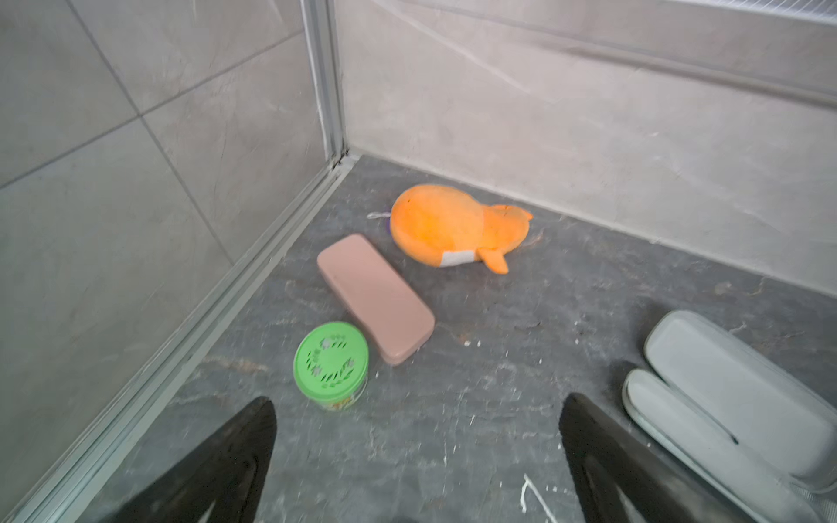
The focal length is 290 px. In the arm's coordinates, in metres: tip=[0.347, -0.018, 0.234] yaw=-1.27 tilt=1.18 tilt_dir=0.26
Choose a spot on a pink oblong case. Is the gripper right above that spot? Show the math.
Pink oblong case: at (374, 297)
Where the gripper would land: (391, 480)
Gap right in the image ≈ -0.031 m
Gap up in the image ≈ 0.158 m
Image right, in the arm's axes = (cos(yaw), sin(yaw)) = (cos(-1.27), sin(-1.27)) = (0.296, -0.955)
Image up, in the arm's axes = (-sin(yaw), cos(yaw)) = (0.955, 0.296)
Move = gap right * image right + gap up * image up = -0.031 * (0.296, -0.955) + 0.158 * (0.955, 0.296) = (0.142, 0.076) m
Goal = tip + move = (0.347, -0.018) + (0.142, 0.076) = (0.489, 0.058) m
Length of the move = sqrt(0.142^2 + 0.076^2) = 0.161 m
Lined up (within 0.02 m)? 0.161 >= 0.02, so no
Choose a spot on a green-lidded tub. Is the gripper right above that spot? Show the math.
Green-lidded tub: at (330, 362)
Where the gripper would land: (391, 480)
Gap right in the image ≈ -0.063 m
Gap up in the image ≈ 0.079 m
Image right, in the arm's axes = (cos(yaw), sin(yaw)) = (cos(-1.27), sin(-1.27)) = (0.296, -0.955)
Image up, in the arm's axes = (-sin(yaw), cos(yaw)) = (0.955, 0.296)
Move = gap right * image right + gap up * image up = -0.063 * (0.296, -0.955) + 0.079 * (0.955, 0.296) = (0.057, 0.084) m
Goal = tip + move = (0.347, -0.018) + (0.057, 0.084) = (0.404, 0.066) m
Length of the move = sqrt(0.057^2 + 0.084^2) = 0.102 m
Lined up (within 0.02 m)? 0.102 >= 0.02, so no
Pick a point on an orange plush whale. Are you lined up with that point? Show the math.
Orange plush whale: at (454, 227)
Where the gripper would land: (391, 480)
Gap right in the image ≈ 0.059 m
Gap up in the image ≈ 0.229 m
Image right, in the arm's axes = (cos(yaw), sin(yaw)) = (cos(-1.27), sin(-1.27)) = (0.296, -0.955)
Image up, in the arm's axes = (-sin(yaw), cos(yaw)) = (0.955, 0.296)
Move = gap right * image right + gap up * image up = 0.059 * (0.296, -0.955) + 0.229 * (0.955, 0.296) = (0.236, 0.011) m
Goal = tip + move = (0.347, -0.018) + (0.236, 0.011) = (0.583, -0.007) m
Length of the move = sqrt(0.236^2 + 0.011^2) = 0.236 m
Lined up (within 0.02 m)? 0.236 >= 0.02, so no
